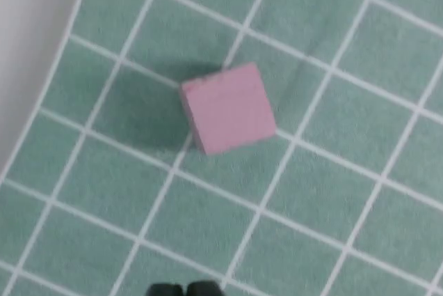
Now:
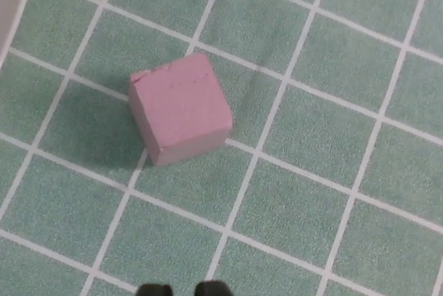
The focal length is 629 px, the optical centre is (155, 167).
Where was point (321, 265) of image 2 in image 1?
[343, 240]
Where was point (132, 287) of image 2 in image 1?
[172, 254]
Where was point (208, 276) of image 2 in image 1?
[241, 249]
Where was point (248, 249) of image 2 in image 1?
[278, 225]
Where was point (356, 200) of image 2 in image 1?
[383, 186]
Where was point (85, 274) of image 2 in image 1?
[132, 241]
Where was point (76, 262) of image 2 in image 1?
[124, 231]
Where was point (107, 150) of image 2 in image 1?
[155, 131]
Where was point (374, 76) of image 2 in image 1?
[418, 66]
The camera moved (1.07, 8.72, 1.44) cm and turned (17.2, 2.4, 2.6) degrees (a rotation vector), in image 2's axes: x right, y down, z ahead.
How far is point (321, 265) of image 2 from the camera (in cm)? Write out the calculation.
Same point in image 1: (343, 240)
Lens distortion: small
Corrected for the turn = (343, 240) rotated by (-17.2, -2.4, -2.6) degrees = (337, 433)
Disparity in y = 433 - 265 = 168 px
Pixels from centre = 433 - 167 = 266 px
Depth = (focal length * move down - pixels from centre * move ahead) / disparity = (629 * 8.72 - 266 * 1.44) / 168 = (5484.88 - 383.04) / 168 = 5101.84 / 168 = 30.4 cm
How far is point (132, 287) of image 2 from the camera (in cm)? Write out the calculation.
Same point in image 1: (172, 254)
Lens distortion: small
Corrected for the turn = (172, 254) rotated by (-17.2, -2.4, -2.6) degrees = (155, 461)
Disparity in y = 461 - 287 = 174 px
Pixels from centre = 461 - 167 = 294 px
Depth = (focal length * move down - pixels from centre * move ahead) / disparity = (629 * 8.72 - 294 * 1.44) / 174 = (5484.88 - 423.36) / 174 = 5061.52 / 174 = 29.1 cm
